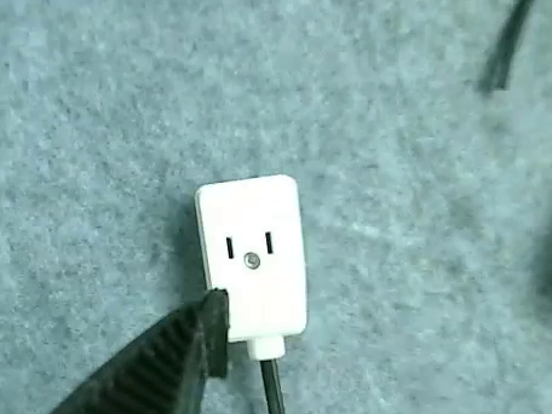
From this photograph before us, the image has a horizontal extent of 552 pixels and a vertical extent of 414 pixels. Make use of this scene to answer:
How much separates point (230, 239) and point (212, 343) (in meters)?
0.046

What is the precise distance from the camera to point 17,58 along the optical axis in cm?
17.2

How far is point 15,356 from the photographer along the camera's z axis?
0.178 m

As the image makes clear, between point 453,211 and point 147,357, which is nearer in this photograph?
point 147,357

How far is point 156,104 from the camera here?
177mm

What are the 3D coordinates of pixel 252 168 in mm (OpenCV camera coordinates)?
(-8, -13, 181)

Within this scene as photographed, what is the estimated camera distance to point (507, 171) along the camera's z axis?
190mm

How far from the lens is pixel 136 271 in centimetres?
18.0

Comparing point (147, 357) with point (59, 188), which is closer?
point (147, 357)

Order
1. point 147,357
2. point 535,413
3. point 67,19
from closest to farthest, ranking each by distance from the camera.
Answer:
point 147,357, point 67,19, point 535,413

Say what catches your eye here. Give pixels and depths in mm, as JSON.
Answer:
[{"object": "white outlet socket", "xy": [252, 257], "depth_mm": 156}]

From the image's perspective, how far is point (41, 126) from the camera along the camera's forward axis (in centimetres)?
17.4

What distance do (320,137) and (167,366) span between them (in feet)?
0.339

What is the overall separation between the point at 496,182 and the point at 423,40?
5.5 centimetres

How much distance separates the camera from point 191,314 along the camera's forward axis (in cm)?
11.3

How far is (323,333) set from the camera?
0.187 metres

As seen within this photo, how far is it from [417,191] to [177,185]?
0.081m

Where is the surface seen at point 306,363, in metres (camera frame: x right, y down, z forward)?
(0.011, 0.054, 0.187)
